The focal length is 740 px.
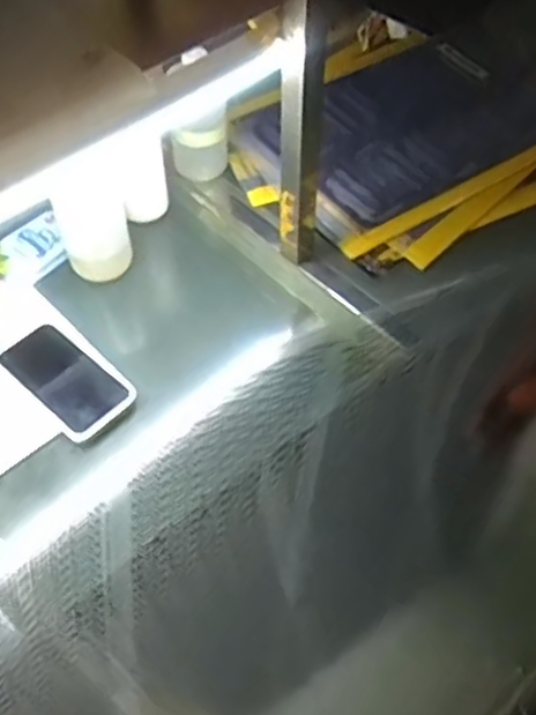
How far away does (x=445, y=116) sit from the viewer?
3.813 feet

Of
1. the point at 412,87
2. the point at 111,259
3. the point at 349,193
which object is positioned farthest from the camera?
the point at 412,87

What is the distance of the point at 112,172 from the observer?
855 mm

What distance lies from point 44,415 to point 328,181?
483 millimetres

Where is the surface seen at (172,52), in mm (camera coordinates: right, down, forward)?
(-110, -355, 858)

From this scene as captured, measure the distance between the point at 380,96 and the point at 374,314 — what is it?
0.440 m

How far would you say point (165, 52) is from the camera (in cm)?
86.5

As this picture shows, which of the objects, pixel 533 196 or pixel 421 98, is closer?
pixel 533 196

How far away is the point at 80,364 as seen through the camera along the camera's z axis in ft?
2.565

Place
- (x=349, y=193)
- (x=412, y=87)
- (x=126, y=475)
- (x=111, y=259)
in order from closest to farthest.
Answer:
(x=126, y=475) → (x=111, y=259) → (x=349, y=193) → (x=412, y=87)

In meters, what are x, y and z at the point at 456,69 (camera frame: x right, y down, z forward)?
(0.295, -0.449, 1.140)

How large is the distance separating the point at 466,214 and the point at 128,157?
1.415 ft

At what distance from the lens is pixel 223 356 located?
86.1 cm

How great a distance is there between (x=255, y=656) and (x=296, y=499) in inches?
9.22

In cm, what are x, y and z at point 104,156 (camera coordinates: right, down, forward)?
(-18.1, -22.3, 82.1)

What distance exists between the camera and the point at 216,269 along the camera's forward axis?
90.8 cm

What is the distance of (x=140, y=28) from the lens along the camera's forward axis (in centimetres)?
85.2

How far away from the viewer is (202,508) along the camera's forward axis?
11.94 inches

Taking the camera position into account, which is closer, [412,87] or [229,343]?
[229,343]

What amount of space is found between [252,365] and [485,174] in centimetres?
42.3

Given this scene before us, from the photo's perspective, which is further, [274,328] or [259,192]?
[259,192]

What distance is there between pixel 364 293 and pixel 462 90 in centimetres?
47.5

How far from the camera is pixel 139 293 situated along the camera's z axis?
0.892 meters
